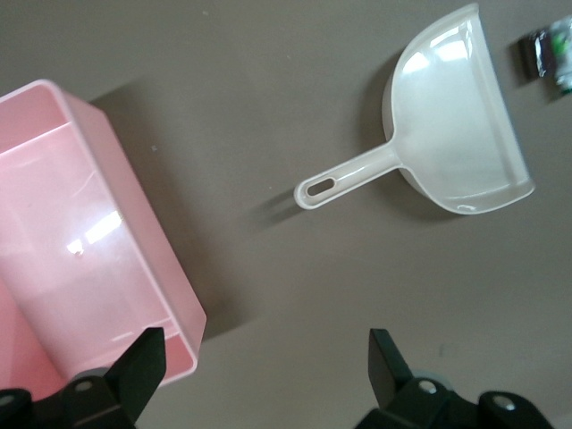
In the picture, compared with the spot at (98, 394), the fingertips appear higher.
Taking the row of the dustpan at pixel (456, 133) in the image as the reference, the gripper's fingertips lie below it.
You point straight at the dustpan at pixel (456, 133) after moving 217mm right and 143mm up.
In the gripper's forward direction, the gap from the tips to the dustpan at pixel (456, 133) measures 276mm.
